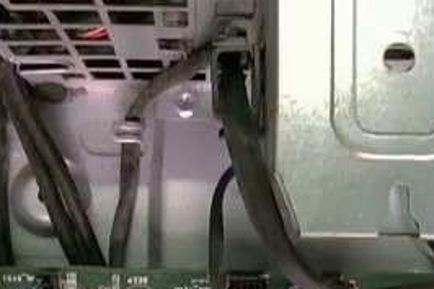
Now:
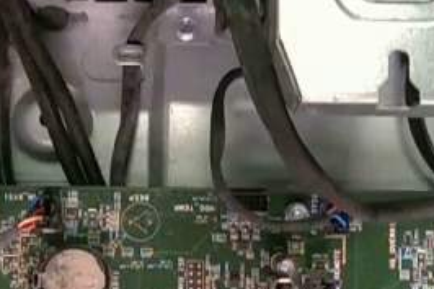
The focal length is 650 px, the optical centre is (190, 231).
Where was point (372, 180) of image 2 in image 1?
[373, 259]
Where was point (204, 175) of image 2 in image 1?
[203, 254]
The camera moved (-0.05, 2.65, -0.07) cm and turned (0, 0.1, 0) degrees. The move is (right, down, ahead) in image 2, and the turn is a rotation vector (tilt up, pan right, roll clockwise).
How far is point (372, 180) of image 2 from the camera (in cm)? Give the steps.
Same point in image 1: (373, 259)
Lens distortion: small
Without the rotation = (373, 259) rotated by (0, -0.1, 0) degrees = (372, 259)
Shift in y = 259 - 180 = 79 px
Pixels from centre = 259 - 231 = 28 px
Depth = (focal length * move down - pixels from centre * move ahead) / shift = (650 * 2.65 - 28 * (-0.07)) / 79 = (1722.5 - (-1.96)) / 79 = 1724.46 / 79 = 21.8 cm
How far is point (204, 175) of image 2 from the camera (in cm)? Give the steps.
Same point in image 1: (203, 254)
Lens distortion: small
Without the rotation = (203, 254) rotated by (0, -0.1, 0) degrees = (202, 254)
Shift in y = 254 - 175 = 79 px
Pixels from centre = 254 - 231 = 23 px
Depth = (focal length * move down - pixels from centre * move ahead) / shift = (650 * 2.65 - 23 * (-0.07)) / 79 = (1722.5 - (-1.61)) / 79 = 1724.11 / 79 = 21.8 cm
